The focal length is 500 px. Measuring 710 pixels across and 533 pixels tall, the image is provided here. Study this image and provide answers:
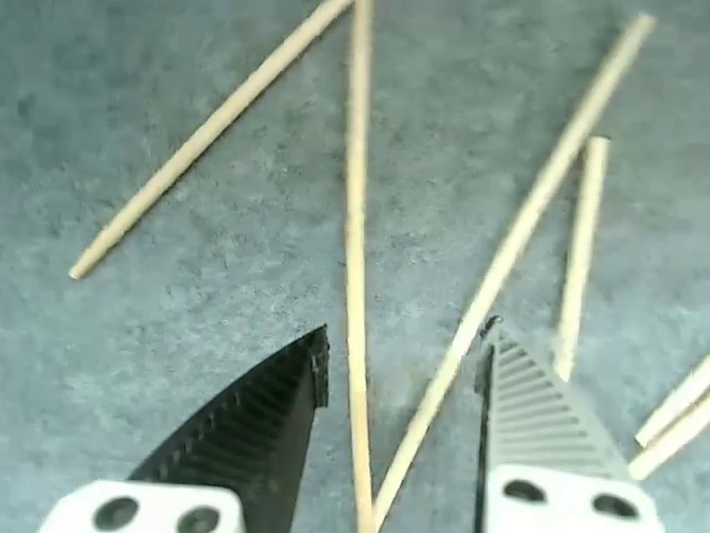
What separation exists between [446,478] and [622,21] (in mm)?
163

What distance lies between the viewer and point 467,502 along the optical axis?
0.187 meters

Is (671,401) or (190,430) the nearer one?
(190,430)

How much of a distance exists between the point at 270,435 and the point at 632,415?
0.450ft

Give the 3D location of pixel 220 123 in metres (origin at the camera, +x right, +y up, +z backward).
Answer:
(-0.044, 0.048, -0.176)

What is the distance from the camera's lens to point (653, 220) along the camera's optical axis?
163 millimetres

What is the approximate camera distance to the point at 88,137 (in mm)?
180

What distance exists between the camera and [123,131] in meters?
0.179

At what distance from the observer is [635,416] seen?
17.4 cm

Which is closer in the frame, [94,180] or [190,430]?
[190,430]

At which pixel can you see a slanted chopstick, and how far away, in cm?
(521, 233), 16.7 cm

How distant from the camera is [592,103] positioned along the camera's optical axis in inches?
6.30

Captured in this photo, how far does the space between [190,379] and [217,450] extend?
0.099m

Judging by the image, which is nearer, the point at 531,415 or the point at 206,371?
the point at 531,415

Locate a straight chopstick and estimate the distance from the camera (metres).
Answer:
[357,222], 0.172 metres

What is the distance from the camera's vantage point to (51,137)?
0.182 m

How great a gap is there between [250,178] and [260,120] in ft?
0.065

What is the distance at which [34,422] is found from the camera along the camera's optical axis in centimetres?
19.1

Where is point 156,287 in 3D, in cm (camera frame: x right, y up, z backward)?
(-6.8, -1.0, -18.2)
